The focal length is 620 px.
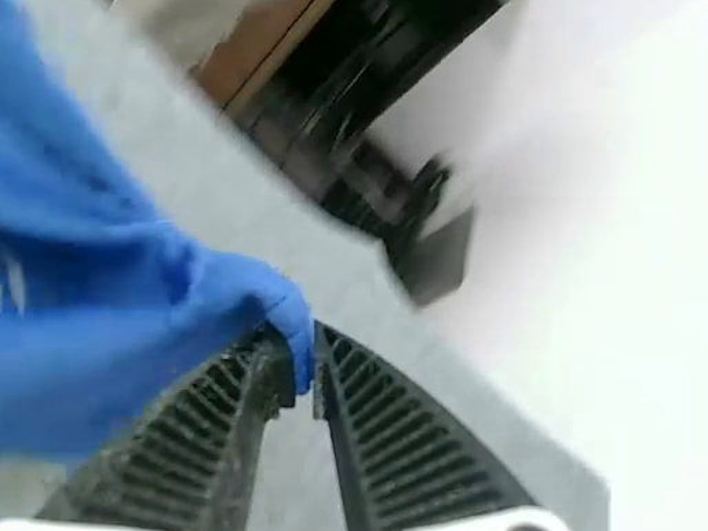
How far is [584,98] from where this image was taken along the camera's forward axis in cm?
118.3

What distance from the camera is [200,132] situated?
560 mm

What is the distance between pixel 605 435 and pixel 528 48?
1.051 metres

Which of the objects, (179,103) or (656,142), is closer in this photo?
(179,103)

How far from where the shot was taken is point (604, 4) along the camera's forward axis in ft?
4.330

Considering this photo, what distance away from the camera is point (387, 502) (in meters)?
0.090

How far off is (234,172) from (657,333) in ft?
1.700

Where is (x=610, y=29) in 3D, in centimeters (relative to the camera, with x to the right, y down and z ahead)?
(51.2, -47.1, 125.3)

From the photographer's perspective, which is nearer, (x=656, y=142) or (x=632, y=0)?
(x=656, y=142)

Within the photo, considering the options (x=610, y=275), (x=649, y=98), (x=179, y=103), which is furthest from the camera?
(x=649, y=98)

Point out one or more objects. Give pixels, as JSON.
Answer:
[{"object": "blue shirt", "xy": [65, 306]}]

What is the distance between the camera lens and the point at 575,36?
4.426 feet

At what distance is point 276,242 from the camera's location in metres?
0.549

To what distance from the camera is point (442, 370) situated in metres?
0.592

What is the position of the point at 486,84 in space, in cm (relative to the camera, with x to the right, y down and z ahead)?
(33.2, -45.3, 156.4)

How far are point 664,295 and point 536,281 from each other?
224 millimetres

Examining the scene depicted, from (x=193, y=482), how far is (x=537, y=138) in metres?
1.239

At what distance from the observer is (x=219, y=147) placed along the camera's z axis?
0.565 m
